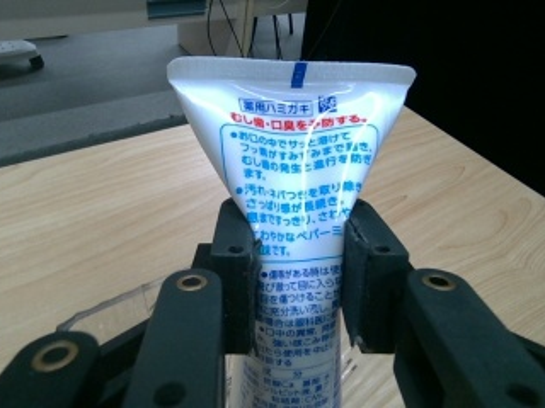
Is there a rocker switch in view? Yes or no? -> No.
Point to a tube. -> (298,162)
